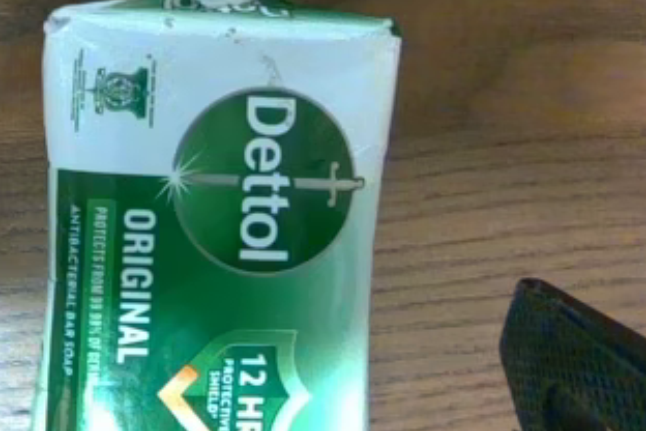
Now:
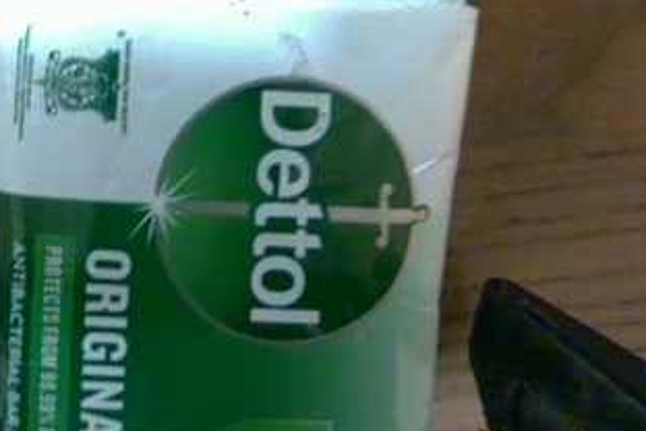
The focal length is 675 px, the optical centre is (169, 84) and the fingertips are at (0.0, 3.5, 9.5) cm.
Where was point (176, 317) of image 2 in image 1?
[187, 257]
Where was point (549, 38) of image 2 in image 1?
[462, 55]
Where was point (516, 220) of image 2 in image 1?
[437, 194]
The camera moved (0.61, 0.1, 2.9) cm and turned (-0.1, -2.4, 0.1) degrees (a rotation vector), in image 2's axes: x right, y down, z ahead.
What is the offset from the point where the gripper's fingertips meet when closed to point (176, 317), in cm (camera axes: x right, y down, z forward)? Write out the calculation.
Same point in image 1: (187, 257)
Lens distortion: small
With the camera's turn undone = (187, 257) rotated by (0.1, 2.4, -0.1) degrees = (216, 256)
Shift in y = 256 − 317 = -61 px
Pixels from centre = 256 − 84 = 172 px
Depth = (focal length × move down − pixels from centre × move ahead) ÷ shift = (675 × 0.1 − 172 × 2.9) ÷ (-61) = (67.5 − 498.8) ÷ (-61) = -431.3 ÷ (-61) = 7.1 cm
Right of the camera = (x − centre x) × depth ÷ focal length = (176 − 169) × 7.1 ÷ 675 = 0.1 cm
Down from the camera = (y − centre y) × depth ÷ focal length = (317 − 84) × 7.1 ÷ 675 = 2.5 cm
Offset = (right, down, depth) − fingertips = (0.1, 2.5, 7.1) − (0.0, 3.5, 9.5) = (0.1, -1.0, -2.4) cm
Between the fingers? no
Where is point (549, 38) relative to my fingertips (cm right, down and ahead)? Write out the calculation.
Same point in image 1: (462, 55)
Lens distortion: small
With the camera's turn undone = (462, 55) rotated by (0.1, 2.4, -0.1) degrees = (496, 53)
Shift in x = 496 − 549 = -53 px
Pixels from centre = 496 − 169 = 327 px
Depth = (focal length × move right − pixels from centre × move ahead) ÷ shift = (675 × 0.61 − 327 × 2.9) ÷ (-53) = (411.75 − 948.3) ÷ (-53) = -536.55 ÷ (-53) = 10.1 cm
Right of the camera = (x − centre x) × depth ÷ focal length = (549 − 169) × 10.1 ÷ 675 = 5.7 cm
Down from the camera = (y − centre y) × depth ÷ focal length = (38 − 84) × 10.1 ÷ 675 = -0.7 cm
Offset = (right, down, depth) − fingertips = (5.7, -0.7, 10.1) − (0.0, 3.5, 9.5) = (5.7, -4.2, 0.6) cm
Between the fingers? no
